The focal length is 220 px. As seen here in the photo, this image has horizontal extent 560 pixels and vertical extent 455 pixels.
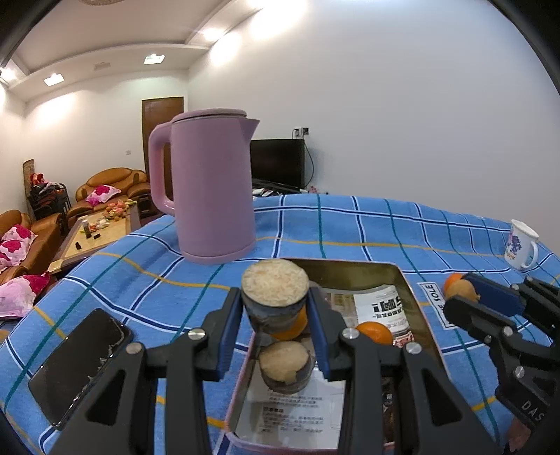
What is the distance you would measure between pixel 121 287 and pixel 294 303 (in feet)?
0.839

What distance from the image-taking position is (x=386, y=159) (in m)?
1.294

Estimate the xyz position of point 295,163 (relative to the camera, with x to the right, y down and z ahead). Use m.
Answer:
(0.183, -0.664, 1.779)

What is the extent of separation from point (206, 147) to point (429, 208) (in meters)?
0.480

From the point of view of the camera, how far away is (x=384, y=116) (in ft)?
3.885

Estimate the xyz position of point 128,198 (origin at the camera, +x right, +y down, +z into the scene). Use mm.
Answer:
(-2169, -613, 2612)

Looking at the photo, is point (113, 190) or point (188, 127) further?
point (113, 190)

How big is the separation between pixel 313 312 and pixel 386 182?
1.551 metres

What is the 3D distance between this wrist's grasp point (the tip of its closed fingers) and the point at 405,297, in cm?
15.9

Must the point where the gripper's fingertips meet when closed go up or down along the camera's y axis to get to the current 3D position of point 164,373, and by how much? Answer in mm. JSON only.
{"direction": "down", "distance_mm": 17}

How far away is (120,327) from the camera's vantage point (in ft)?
0.577

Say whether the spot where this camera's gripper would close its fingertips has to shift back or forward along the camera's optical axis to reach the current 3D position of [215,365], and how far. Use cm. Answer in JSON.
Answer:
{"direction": "back", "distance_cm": 6.4}

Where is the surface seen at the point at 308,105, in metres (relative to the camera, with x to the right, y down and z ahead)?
(0.308, -1.185, 1.616)

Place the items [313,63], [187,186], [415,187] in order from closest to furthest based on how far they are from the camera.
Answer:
[187,186], [415,187], [313,63]

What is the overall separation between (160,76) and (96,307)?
4692 millimetres

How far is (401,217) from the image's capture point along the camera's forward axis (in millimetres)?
397

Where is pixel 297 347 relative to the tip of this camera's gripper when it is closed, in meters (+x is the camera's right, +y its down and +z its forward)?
(0.017, 0.043, 0.008)

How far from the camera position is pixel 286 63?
158.7 cm

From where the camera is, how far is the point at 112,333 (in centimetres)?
16.3

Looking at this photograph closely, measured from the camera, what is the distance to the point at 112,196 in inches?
100.05

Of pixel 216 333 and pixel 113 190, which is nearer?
pixel 216 333

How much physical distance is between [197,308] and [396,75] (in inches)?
67.40

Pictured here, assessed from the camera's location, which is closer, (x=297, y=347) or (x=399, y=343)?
(x=297, y=347)

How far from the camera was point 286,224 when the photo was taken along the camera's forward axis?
41.6 cm

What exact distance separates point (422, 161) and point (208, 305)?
149.0 cm

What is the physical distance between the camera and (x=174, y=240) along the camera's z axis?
1.187ft

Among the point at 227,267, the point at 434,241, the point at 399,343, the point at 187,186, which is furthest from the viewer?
the point at 434,241
